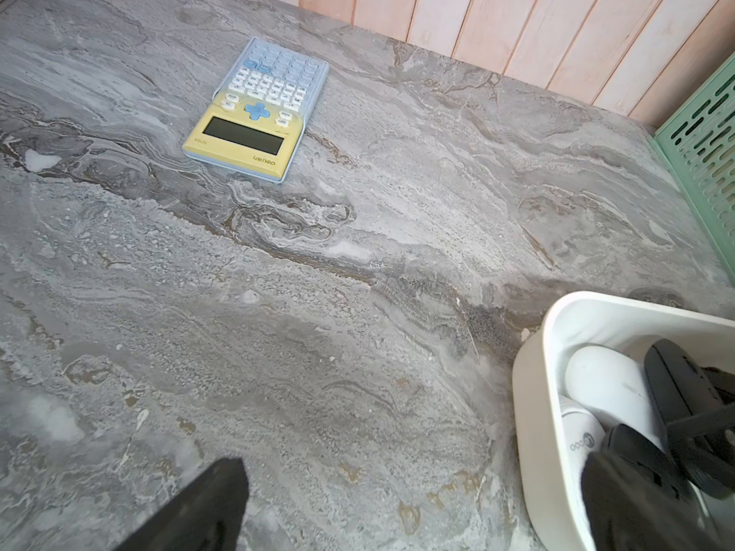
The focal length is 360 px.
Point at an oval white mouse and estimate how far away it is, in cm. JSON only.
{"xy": [606, 382], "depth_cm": 26.2}
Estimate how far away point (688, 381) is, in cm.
24.7
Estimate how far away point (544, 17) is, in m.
0.449
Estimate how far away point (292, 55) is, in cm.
36.9
